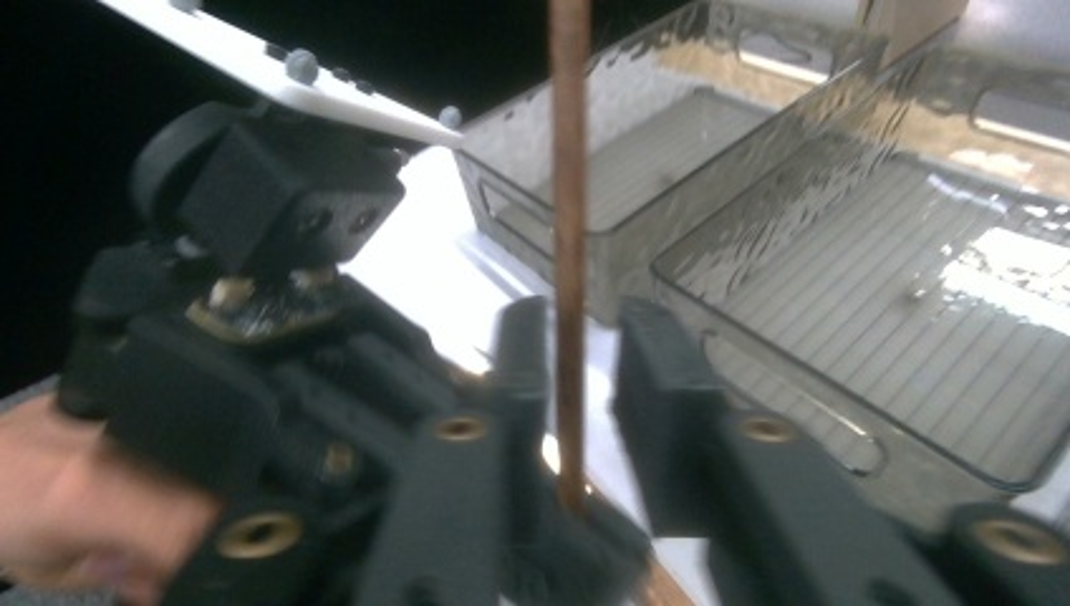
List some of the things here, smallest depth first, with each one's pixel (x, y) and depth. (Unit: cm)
- clear plastic tray: [897, 289]; 31.1 cm
- clear plastic tray: [690, 109]; 47.5 cm

